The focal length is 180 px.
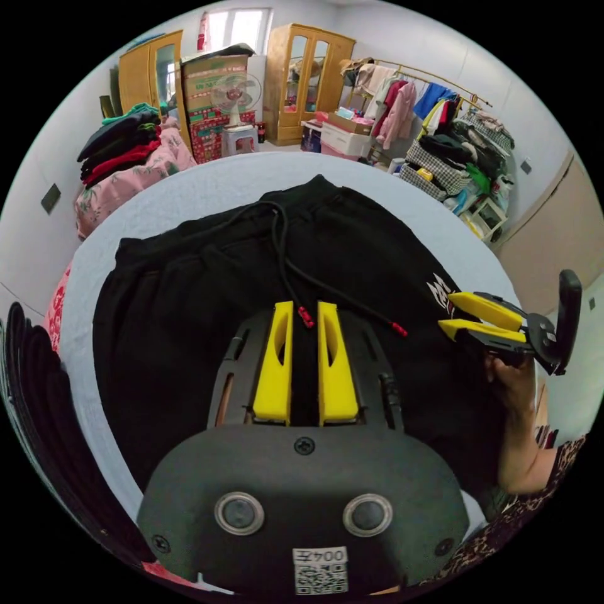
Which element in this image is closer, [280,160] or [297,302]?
[297,302]

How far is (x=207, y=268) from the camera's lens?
148 mm

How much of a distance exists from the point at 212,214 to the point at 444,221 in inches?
17.45

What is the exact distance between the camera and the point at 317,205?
8.14 inches

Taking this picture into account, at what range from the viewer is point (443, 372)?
15.1cm

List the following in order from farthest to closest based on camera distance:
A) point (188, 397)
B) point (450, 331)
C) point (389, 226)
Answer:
point (389, 226)
point (450, 331)
point (188, 397)

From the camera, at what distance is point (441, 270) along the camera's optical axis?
0.689 feet

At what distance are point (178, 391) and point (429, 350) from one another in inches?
9.52

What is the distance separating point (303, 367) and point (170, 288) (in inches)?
5.53

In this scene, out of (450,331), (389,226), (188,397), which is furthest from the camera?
(389,226)

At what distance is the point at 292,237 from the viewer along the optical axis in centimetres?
18.1

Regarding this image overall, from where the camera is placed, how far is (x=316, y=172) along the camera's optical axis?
26.2 cm

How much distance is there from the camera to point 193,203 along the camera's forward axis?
0.201 metres

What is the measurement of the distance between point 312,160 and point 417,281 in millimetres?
305

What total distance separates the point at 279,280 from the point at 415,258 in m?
0.183

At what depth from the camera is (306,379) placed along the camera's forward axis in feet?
0.451

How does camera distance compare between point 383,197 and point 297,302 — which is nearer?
point 297,302

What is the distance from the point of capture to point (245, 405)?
62 mm

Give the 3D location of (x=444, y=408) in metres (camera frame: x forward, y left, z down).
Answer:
(0.137, -0.153, 0.109)

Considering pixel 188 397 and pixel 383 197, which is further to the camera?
pixel 383 197

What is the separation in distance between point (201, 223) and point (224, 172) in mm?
164

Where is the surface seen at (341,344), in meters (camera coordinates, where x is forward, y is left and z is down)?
(0.089, -0.020, 0.019)

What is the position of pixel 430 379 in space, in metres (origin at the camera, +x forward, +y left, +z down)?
(0.144, -0.128, 0.073)
